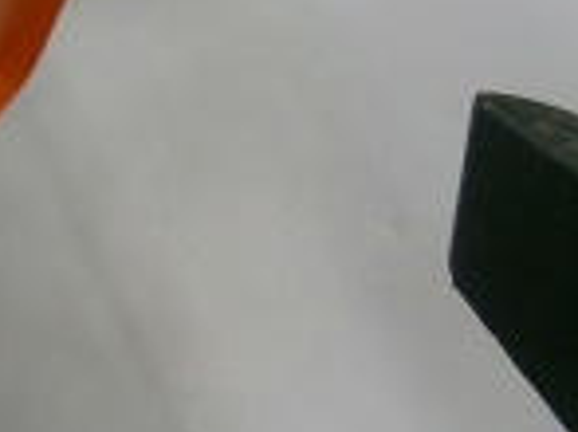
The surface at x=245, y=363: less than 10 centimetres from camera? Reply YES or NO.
NO
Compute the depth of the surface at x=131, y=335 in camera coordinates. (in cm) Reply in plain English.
Looks like 25.6 centimetres.
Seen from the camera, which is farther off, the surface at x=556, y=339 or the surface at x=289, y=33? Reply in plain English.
That would be the surface at x=289, y=33.
